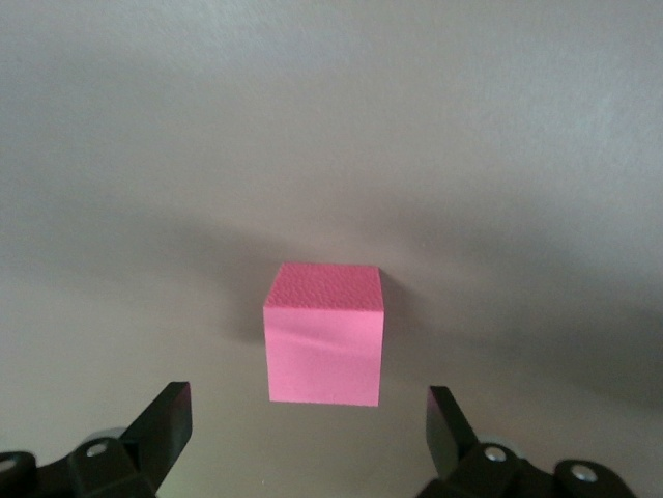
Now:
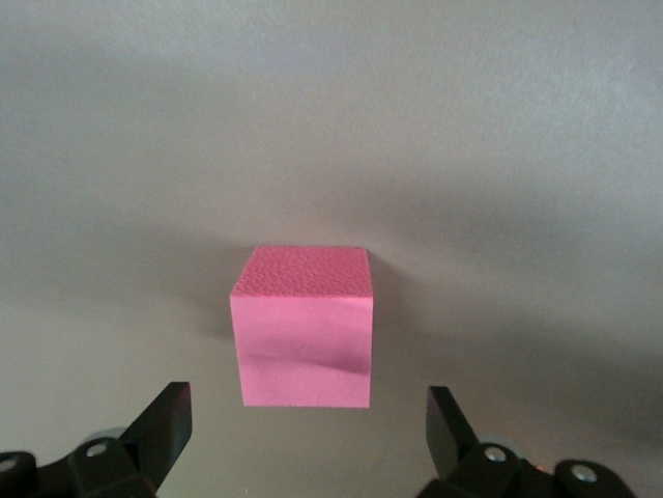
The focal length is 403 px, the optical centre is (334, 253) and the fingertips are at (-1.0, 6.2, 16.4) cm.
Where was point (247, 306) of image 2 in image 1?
[277, 316]
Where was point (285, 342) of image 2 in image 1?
[308, 348]
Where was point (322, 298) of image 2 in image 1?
[341, 311]
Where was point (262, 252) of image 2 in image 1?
[288, 268]
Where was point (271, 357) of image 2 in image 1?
[296, 360]
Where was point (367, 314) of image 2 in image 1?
[378, 326]
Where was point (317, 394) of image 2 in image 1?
[333, 393]
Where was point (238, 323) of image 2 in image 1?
[269, 330]
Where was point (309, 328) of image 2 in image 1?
[329, 336]
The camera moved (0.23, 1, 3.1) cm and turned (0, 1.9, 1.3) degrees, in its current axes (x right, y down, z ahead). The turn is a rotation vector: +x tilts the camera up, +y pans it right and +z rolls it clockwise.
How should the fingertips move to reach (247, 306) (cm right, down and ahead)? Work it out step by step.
In image 1: (277, 316)
Lens distortion: small
Without the rotation = (277, 316) rotated by (0, -1.9, -1.3) degrees = (265, 318)
Disparity in x = 265 - 247 = 18 px
Pixels from centre = 265 - 334 = -69 px
Depth = (focal length * move right - pixels from centre * move ahead) / disparity = (403 * 0.23 - (-69) * 3.1) / 18 = (92.69 - (-213.9)) / 18 = 306.59 / 18 = 17.0 cm
Right of the camera = (x - centre x) * depth / focal length = (247 - 334) * 17.0 / 403 = -3.7 cm
Down from the camera = (y - centre y) * depth / focal length = (306 - 253) * 17.0 / 403 = 2.2 cm
From the fingertips = (right, down, depth) - fingertips = (-3.7, 2.2, 17.0) - (-1.0, 6.2, 16.4) = (-2.7, -4.0, 0.6) cm
Would closing now pinch that exact spot? no
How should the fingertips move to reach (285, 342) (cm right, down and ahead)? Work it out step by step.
In image 1: (308, 348)
Lens distortion: small
Without the rotation = (308, 348) rotated by (0, -1.9, -1.3) degrees = (297, 349)
Disparity in x = 297 - 285 = 12 px
Pixels from centre = 297 - 334 = -37 px
Depth = (focal length * move right - pixels from centre * move ahead) / disparity = (403 * 0.23 - (-37) * 3.1) / 12 = (92.69 - (-114.7)) / 12 = 207.39 / 12 = 17.3 cm
Right of the camera = (x - centre x) * depth / focal length = (285 - 334) * 17.3 / 403 = -2.1 cm
Down from the camera = (y - centre y) * depth / focal length = (342 - 253) * 17.3 / 403 = 3.8 cm
From the fingertips = (right, down, depth) - fingertips = (-2.1, 3.8, 17.3) - (-1.0, 6.2, 16.4) = (-1.1, -2.4, 0.9) cm
Would closing now pinch that exact spot? no
